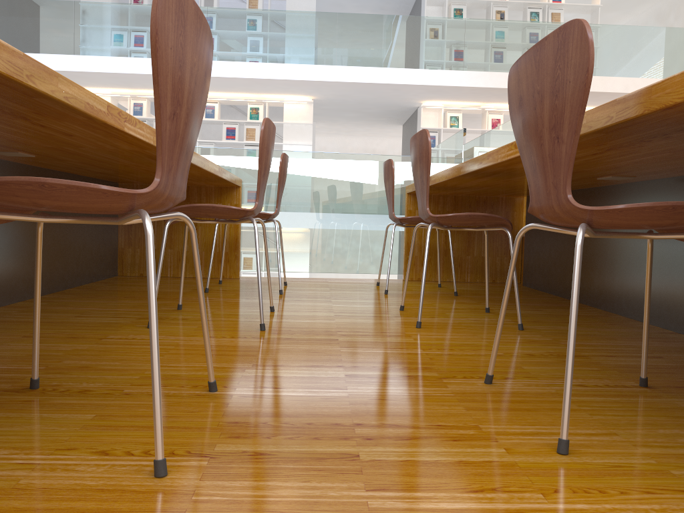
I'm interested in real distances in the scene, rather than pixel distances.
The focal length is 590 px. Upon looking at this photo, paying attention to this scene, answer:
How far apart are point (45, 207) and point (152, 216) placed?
0.21 metres

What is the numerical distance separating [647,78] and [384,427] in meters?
9.04

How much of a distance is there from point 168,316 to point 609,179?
1.74 m

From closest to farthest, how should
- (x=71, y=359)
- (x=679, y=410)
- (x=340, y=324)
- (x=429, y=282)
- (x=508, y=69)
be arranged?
(x=679, y=410) → (x=71, y=359) → (x=340, y=324) → (x=429, y=282) → (x=508, y=69)

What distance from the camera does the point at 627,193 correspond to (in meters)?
2.47

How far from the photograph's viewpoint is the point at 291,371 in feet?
4.62

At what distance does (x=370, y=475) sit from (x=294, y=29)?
830 cm

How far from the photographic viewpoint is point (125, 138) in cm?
154

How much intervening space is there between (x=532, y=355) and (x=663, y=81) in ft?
2.91

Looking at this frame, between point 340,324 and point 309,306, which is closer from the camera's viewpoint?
point 340,324

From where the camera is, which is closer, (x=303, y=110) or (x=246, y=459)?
(x=246, y=459)

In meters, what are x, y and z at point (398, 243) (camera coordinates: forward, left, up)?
(3.84, -0.37, 0.08)

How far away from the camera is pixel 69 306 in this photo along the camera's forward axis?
2.30 metres

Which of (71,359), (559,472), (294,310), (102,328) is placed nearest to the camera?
(559,472)

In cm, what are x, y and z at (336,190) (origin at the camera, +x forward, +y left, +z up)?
(377, 4, 42)

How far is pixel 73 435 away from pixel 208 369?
12.0 inches

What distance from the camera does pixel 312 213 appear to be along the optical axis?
3758mm

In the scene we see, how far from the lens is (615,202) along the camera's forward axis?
257cm

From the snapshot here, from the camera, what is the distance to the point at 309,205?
375cm

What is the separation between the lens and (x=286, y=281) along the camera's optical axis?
3.29 meters

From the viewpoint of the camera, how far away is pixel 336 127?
40.4ft

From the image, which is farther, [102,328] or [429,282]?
[429,282]

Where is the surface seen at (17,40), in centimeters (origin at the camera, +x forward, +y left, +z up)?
(818, 449, 298)
